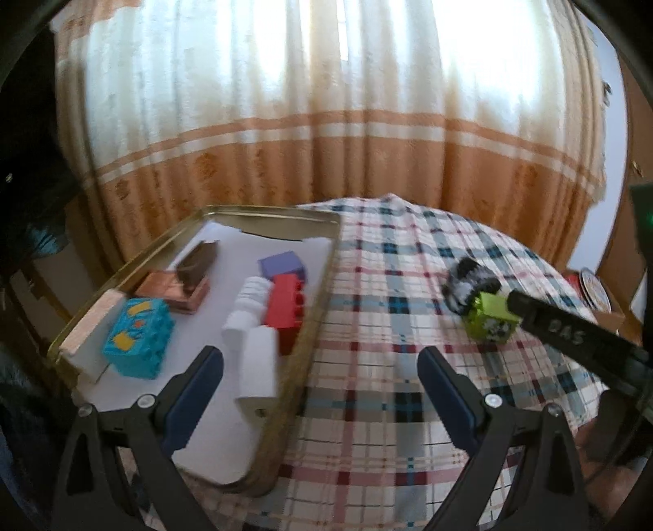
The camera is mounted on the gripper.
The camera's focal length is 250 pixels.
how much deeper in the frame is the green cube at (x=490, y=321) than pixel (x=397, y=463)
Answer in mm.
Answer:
57 millimeters
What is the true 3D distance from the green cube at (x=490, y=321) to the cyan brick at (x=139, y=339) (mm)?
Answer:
279 millimeters
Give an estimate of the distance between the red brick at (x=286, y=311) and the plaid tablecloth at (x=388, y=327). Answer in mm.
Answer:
94 millimeters
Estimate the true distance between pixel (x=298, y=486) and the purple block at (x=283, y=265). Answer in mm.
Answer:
192 millimeters
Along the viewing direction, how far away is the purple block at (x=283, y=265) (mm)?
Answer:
244 millimeters
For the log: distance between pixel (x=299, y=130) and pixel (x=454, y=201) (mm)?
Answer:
429 millimeters
